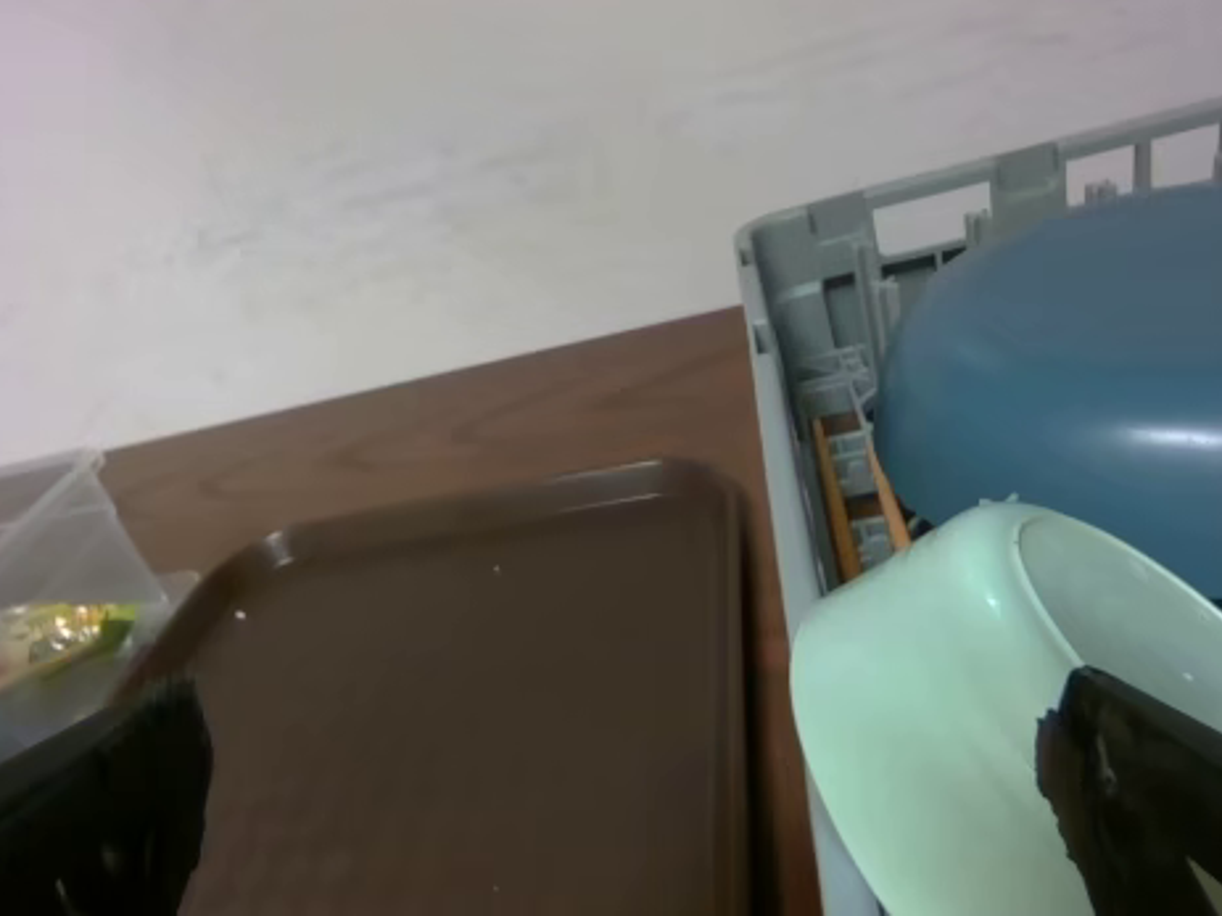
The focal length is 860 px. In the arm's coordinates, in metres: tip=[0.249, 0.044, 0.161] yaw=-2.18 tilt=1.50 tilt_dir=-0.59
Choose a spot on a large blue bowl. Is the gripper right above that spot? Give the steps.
Large blue bowl: pixel (1175, 365)
Spot straight below the gripper: below the picture
Gap right in the picture ≈ 0.141 m
Gap up in the picture ≈ 0.149 m
Picture right, in the arm's axes = (cos(yaw), sin(yaw)) = (cos(-2.18), sin(-2.18)) = (-0.572, -0.820)
Picture up, in the arm's axes = (-sin(yaw), cos(yaw)) = (0.820, -0.572)
Move = gap right × picture right + gap up × picture up = 0.141 × (-0.572, -0.820) + 0.149 × (0.820, -0.572) = (0.042, -0.201) m
Goal = tip + move = (0.249, 0.044) + (0.042, -0.201) = (0.291, -0.157) m
Distance to move = √(0.042² + (-0.201)²) = 0.205 m
Lined up (within 0.02 m)? 0.205 ≥ 0.02, so no
